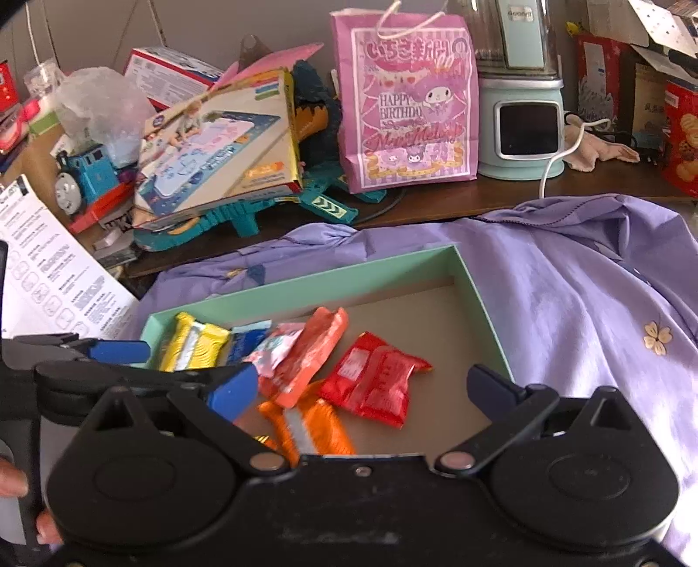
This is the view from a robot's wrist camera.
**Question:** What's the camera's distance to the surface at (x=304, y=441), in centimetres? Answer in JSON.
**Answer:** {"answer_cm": 24.3}

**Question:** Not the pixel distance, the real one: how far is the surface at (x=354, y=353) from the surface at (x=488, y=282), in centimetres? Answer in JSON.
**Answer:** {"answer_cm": 17.0}

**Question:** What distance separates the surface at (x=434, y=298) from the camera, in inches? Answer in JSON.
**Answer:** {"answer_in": 13.8}

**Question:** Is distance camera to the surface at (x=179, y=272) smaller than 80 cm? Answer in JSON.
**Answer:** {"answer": true}

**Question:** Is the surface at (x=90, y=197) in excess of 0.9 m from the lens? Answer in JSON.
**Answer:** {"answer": false}

